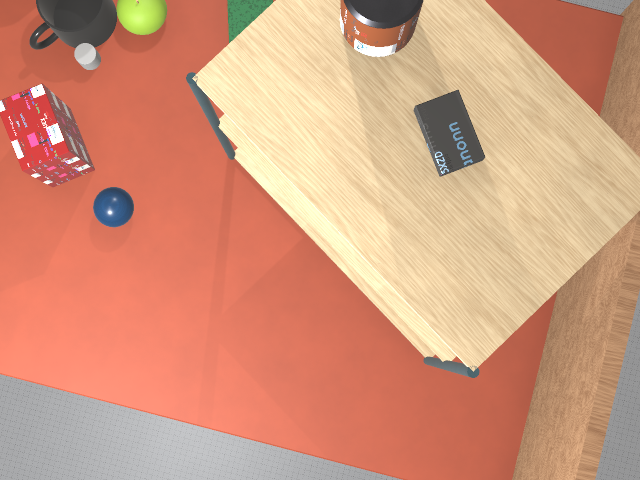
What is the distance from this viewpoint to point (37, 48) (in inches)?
60.56

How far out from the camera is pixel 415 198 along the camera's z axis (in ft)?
3.560

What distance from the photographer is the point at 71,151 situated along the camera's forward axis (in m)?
1.425

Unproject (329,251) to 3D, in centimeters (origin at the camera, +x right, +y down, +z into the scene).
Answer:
(1.3, 1.6, 154.3)

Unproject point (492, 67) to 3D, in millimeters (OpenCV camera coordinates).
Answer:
(167, -167, 1095)

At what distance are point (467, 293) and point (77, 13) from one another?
0.787 m

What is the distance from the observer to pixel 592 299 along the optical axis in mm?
1329

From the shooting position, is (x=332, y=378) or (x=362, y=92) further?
(x=332, y=378)

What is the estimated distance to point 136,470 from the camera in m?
2.385

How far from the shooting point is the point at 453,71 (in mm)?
1095

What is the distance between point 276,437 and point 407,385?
191mm

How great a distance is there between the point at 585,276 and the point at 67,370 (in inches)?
27.57

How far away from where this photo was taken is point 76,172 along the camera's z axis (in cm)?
153.5

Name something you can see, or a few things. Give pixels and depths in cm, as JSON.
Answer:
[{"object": "cylinder", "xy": [87, 56], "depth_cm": 154.5}]

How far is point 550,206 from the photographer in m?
1.084

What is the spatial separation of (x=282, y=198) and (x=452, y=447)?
40.9 centimetres

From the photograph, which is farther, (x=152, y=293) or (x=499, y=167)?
(x=152, y=293)

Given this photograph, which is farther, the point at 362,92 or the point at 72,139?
the point at 72,139
